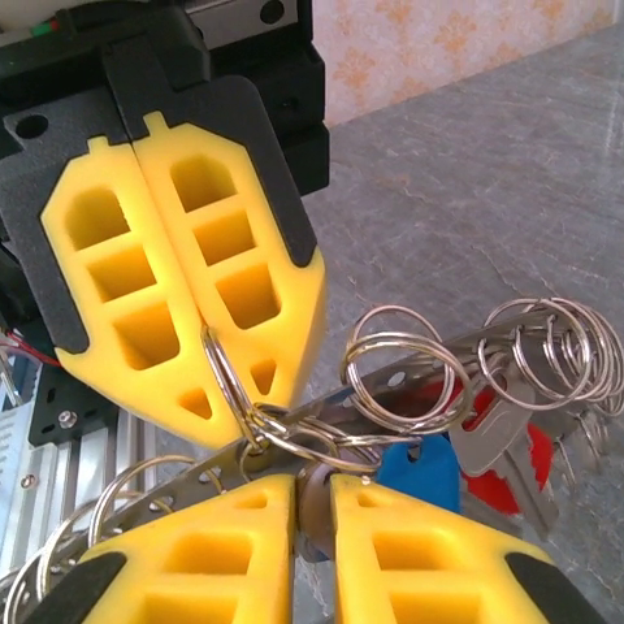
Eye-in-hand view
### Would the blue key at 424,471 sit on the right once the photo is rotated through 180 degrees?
no

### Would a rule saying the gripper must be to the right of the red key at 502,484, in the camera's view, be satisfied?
no

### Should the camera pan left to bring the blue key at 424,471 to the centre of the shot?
no

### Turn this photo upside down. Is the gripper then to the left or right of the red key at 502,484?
right

